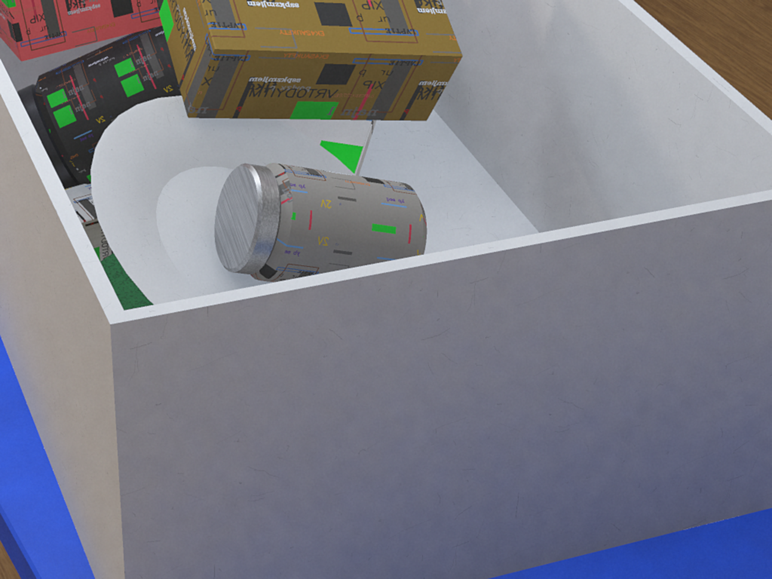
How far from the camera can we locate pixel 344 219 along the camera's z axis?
1.11 m

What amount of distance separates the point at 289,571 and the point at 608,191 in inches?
15.06

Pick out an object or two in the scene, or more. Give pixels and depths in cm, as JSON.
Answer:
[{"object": "box", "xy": [310, 58], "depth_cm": 117.5}]

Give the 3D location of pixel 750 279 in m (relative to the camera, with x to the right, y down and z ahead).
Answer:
(0.195, -0.005, 1.014)

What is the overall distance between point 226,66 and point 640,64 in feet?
0.84

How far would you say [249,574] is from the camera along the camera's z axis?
39.06 inches

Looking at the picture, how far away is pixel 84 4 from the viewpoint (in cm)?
127.0

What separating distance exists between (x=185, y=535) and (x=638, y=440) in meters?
0.26

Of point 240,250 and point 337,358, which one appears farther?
point 240,250

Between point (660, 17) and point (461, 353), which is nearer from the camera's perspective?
point (461, 353)

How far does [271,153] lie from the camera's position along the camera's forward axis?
48.09 inches

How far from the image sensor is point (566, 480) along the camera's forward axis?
1044mm

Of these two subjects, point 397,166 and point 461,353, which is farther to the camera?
point 397,166

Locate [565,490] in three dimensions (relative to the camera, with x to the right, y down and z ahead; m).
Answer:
(0.100, 0.111, 1.048)

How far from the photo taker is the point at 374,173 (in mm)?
1431

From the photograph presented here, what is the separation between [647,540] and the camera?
1094 millimetres

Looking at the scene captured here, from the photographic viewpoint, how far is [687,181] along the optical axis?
3.764 feet

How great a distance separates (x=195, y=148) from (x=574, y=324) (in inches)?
12.48
